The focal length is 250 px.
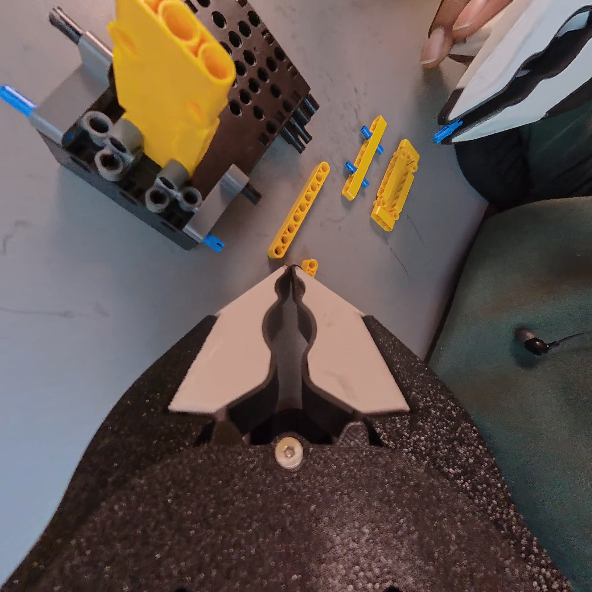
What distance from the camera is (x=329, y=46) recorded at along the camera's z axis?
16.4 centimetres

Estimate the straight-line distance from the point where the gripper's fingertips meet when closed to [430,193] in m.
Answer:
0.17

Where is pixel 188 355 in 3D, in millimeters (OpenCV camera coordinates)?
(-34, 19, 80)

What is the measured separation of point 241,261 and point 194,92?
3.49 inches

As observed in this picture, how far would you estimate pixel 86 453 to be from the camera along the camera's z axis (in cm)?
6.4

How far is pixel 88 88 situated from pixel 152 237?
5.4 centimetres

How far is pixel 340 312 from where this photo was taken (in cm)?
10.0

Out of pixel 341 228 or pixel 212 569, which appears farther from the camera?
pixel 341 228

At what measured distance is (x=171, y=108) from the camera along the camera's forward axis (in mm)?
63

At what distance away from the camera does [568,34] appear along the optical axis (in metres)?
0.13

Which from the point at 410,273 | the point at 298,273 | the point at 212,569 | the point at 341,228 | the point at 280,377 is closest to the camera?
the point at 212,569

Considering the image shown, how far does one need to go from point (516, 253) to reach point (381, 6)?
0.23 metres

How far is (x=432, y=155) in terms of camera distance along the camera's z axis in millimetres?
233

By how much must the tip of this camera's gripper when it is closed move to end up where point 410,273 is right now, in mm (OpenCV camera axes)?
(104, -5, 71)

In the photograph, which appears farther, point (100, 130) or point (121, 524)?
point (100, 130)

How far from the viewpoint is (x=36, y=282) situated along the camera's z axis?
96 mm

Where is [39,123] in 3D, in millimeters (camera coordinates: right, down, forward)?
(-75, -50, 73)

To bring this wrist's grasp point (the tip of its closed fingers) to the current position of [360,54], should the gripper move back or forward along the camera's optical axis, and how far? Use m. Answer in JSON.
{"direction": "forward", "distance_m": 0.026}

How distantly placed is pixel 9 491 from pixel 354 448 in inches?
5.31

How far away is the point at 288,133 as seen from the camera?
0.443 ft

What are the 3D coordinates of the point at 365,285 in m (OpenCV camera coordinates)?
(0.054, -0.008, 0.194)

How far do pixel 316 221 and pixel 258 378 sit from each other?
4.81 inches

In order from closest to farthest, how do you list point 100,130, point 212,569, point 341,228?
1. point 212,569
2. point 100,130
3. point 341,228

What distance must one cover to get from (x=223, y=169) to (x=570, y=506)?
0.903 feet

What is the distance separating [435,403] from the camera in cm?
6.6

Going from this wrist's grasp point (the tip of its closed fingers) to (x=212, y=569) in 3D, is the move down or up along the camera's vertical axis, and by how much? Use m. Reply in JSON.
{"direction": "down", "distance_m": 0.057}
